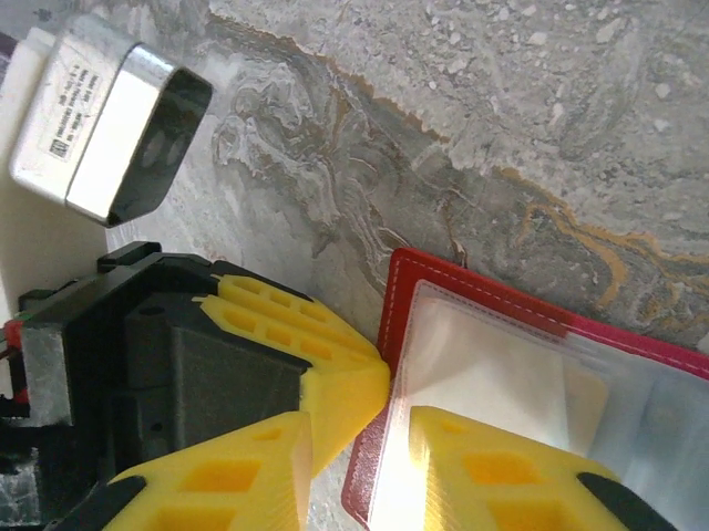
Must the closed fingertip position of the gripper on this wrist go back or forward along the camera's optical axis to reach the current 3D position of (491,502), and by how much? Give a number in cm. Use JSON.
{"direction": "back", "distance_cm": 3.5}

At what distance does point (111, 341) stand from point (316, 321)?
60mm

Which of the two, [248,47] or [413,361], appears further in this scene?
[248,47]

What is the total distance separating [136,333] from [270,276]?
0.091 meters

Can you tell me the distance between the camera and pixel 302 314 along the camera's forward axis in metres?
0.146

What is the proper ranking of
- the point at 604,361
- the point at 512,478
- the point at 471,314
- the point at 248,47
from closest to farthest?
1. the point at 512,478
2. the point at 604,361
3. the point at 471,314
4. the point at 248,47

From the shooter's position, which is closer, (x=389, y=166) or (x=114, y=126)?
(x=114, y=126)

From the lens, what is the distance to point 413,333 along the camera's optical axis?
5.38 inches

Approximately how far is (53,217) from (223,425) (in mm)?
73

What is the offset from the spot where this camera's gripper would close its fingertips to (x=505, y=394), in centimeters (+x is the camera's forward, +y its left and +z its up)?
(2.0, -3.8, 0.2)

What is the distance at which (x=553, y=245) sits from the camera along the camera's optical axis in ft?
0.350

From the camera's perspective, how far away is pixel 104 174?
0.335 feet

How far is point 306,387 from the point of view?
11.2cm

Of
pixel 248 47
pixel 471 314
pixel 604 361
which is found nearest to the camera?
pixel 604 361

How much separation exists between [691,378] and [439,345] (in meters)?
0.060

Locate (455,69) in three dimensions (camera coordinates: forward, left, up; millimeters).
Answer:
(121, -28, 56)

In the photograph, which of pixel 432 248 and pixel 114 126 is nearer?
pixel 114 126

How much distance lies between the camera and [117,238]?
345 millimetres

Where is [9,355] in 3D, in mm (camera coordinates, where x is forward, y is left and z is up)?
(91, 74, -19)

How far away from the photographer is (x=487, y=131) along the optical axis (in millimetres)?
116

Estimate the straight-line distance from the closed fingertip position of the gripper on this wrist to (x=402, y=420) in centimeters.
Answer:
5.1

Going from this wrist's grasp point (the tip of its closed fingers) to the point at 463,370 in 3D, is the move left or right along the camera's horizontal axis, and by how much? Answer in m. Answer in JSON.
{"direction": "right", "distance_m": 0.029}

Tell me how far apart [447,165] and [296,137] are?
0.242 feet

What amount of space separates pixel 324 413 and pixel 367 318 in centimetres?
4.6

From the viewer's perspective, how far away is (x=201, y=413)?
4.37 inches

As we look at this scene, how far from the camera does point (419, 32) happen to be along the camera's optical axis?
0.129 metres

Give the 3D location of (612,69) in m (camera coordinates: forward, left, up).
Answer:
(0.094, -0.056, 0.043)
